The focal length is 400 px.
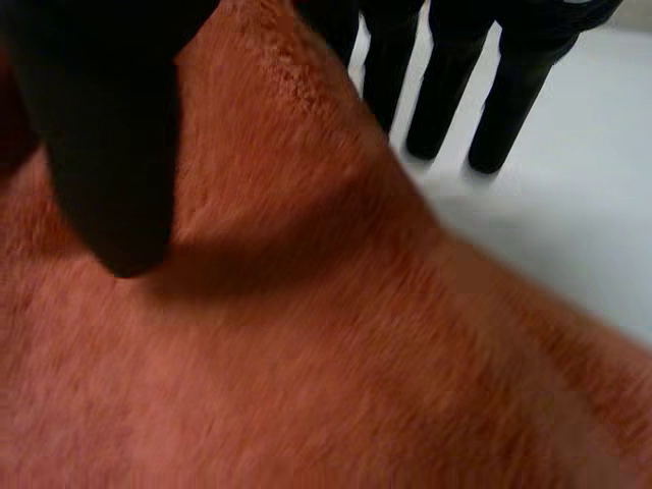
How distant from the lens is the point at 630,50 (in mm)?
435

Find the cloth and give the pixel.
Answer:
(307, 337)

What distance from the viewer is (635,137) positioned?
0.319m

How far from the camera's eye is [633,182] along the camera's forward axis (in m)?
0.285

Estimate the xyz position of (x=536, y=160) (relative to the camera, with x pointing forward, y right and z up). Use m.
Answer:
(0.319, 0.171, 0.065)

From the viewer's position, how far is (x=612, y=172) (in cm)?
29.6

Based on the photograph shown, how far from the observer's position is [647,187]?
0.920ft

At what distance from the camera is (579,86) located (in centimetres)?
38.8

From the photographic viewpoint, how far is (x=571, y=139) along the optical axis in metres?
0.330

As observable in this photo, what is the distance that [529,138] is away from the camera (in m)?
0.339
